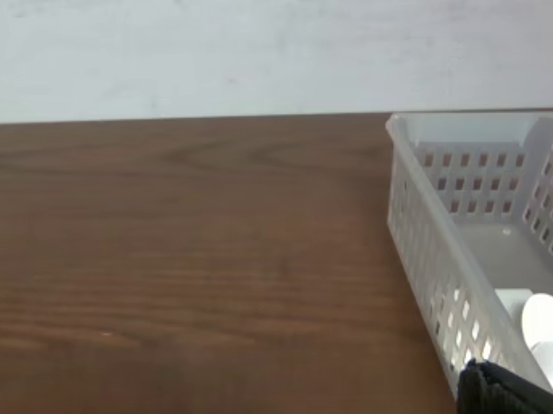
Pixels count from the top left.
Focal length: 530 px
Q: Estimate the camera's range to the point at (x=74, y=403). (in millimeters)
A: 277 millimeters.
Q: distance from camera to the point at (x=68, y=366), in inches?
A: 11.7 inches.
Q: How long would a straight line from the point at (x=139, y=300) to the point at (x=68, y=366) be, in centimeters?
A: 6.7 centimeters.
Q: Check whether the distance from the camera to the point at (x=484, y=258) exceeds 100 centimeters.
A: No.
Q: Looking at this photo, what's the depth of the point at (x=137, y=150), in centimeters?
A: 53.5 centimeters.
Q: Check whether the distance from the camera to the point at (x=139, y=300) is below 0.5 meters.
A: Yes.
